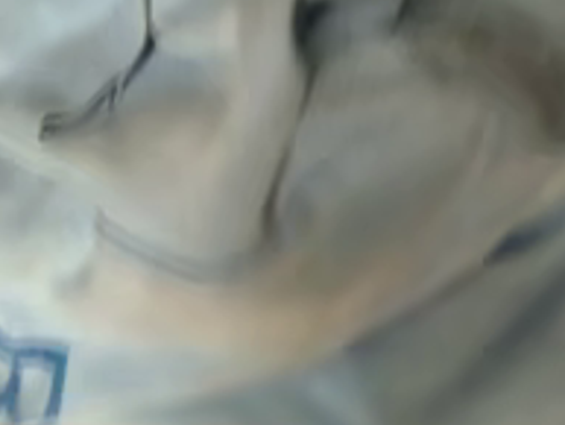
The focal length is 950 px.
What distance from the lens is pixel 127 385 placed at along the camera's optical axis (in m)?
0.263

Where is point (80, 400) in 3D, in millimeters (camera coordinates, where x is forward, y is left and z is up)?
(269, 56, -51)

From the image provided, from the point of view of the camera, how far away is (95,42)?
0.805 ft

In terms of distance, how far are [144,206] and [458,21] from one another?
0.092m

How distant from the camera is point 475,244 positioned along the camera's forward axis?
0.754 ft

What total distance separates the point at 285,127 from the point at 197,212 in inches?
1.23

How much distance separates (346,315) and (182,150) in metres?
0.058

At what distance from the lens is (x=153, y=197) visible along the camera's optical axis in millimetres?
245

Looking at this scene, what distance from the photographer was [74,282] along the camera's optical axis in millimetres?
258

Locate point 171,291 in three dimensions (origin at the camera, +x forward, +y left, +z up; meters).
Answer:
(0.250, 0.029, -0.020)

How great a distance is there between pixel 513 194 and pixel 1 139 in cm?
13.6

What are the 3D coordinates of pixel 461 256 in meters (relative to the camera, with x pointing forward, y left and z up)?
(0.232, -0.043, -0.010)

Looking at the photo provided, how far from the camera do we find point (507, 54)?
0.738 feet

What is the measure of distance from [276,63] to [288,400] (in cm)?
8.9

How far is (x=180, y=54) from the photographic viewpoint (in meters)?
0.240

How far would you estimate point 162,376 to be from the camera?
0.259 m

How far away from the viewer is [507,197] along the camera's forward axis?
0.224m
